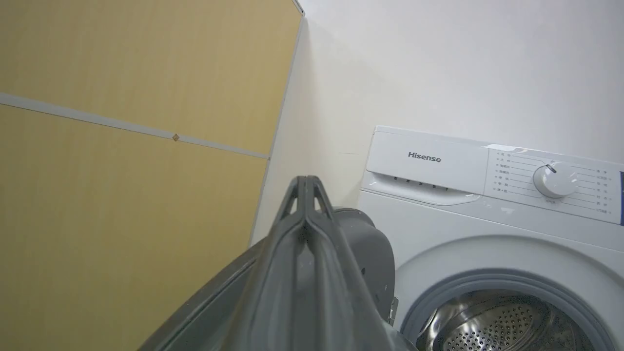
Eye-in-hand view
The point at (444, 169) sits 16.4 in from the camera.
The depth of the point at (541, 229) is 14.3 in.
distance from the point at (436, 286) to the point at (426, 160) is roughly 9.1 in
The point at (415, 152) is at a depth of 17.2 in.
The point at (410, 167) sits 17.1 in from the camera.
